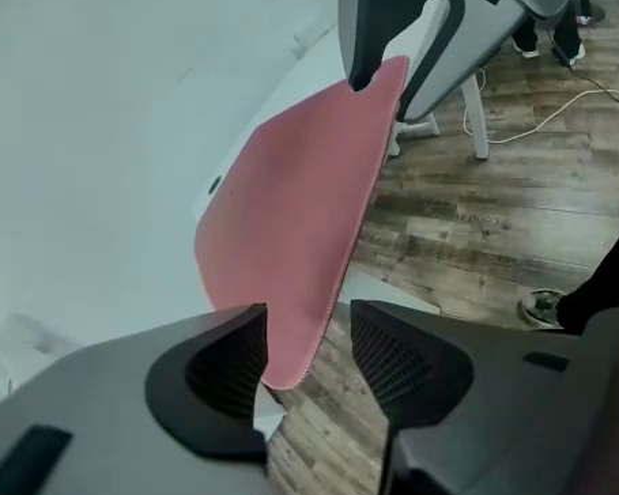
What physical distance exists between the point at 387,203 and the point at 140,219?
3.753ft

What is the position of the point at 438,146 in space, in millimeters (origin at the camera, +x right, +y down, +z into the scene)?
(742, -545, 955)

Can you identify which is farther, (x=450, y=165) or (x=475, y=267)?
(x=450, y=165)

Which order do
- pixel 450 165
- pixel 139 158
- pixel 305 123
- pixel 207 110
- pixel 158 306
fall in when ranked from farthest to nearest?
pixel 450 165 > pixel 158 306 > pixel 207 110 > pixel 139 158 > pixel 305 123

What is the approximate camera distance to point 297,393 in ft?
3.24

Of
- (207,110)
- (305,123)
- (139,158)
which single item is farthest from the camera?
(207,110)

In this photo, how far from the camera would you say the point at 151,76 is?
46.6 cm

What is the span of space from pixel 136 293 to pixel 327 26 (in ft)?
5.48

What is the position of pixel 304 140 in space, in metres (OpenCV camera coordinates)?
(-0.007, -0.147, 0.257)

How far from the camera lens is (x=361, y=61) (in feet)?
0.32

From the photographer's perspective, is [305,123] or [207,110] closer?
[305,123]

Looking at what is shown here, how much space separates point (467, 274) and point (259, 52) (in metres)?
1.31

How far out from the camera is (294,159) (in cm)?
25.1

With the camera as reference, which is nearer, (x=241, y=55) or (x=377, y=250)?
(x=241, y=55)

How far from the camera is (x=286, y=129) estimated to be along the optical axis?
1.039ft

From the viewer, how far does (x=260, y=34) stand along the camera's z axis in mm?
619

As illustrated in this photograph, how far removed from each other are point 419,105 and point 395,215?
3.266 feet

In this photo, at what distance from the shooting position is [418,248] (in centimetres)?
88.1

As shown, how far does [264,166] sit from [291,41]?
98.6cm

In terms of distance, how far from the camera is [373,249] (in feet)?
3.38

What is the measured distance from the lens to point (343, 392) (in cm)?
84.7

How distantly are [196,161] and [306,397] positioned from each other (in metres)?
1.18

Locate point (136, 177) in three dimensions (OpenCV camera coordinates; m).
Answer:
(-0.614, -0.221, 0.566)
